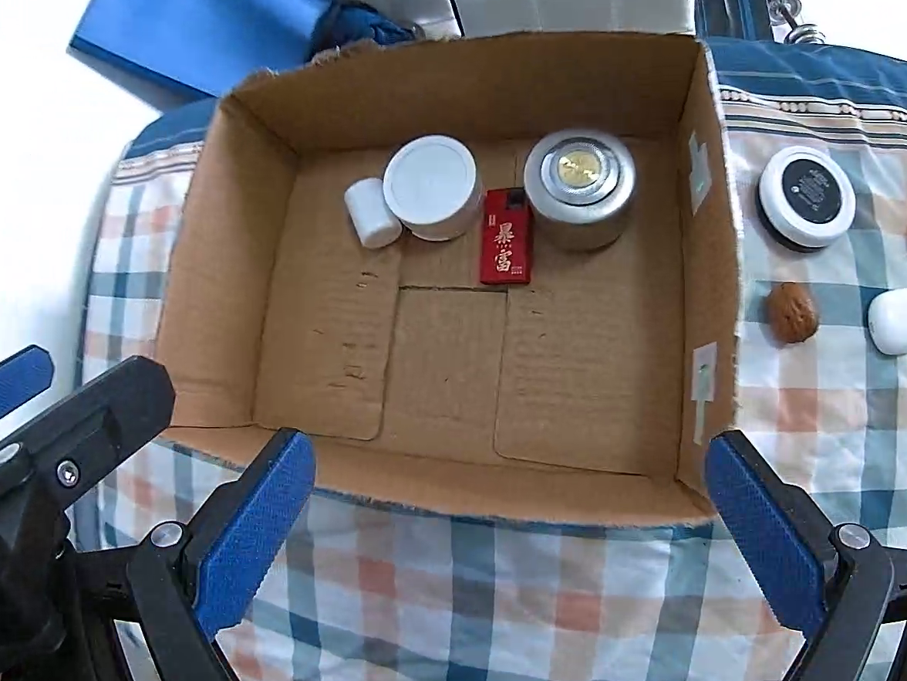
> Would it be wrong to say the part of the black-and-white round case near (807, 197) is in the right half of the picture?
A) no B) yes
A)
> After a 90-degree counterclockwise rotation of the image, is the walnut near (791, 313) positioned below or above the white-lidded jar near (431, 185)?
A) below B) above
B)
